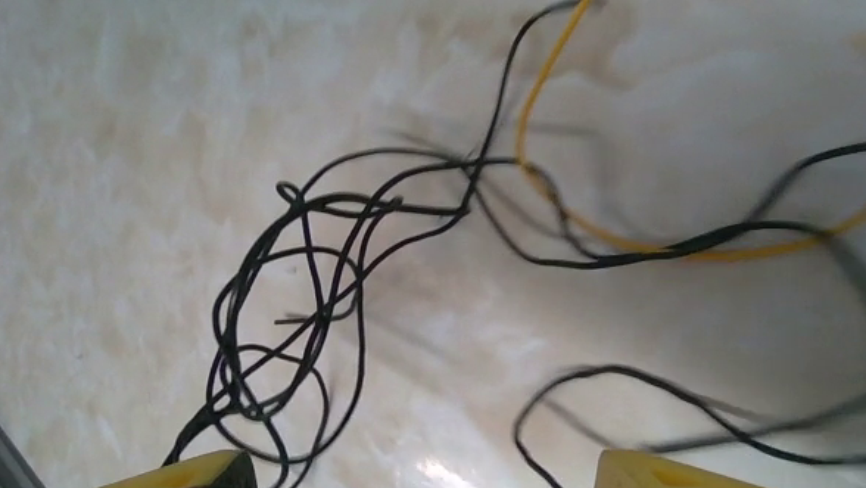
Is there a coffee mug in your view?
No, there isn't.

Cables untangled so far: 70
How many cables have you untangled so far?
I have untangled 70 cables so far.

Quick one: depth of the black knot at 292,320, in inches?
9 inches

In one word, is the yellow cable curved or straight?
Curved

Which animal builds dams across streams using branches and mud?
Beavers build dams across streams using branches and mud.

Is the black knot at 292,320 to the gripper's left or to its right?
left

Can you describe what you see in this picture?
A tangle of thin black cables and a yellow cable lie on a pale, mottled surface, with two yellow gripper fingertips at the bottom edge.

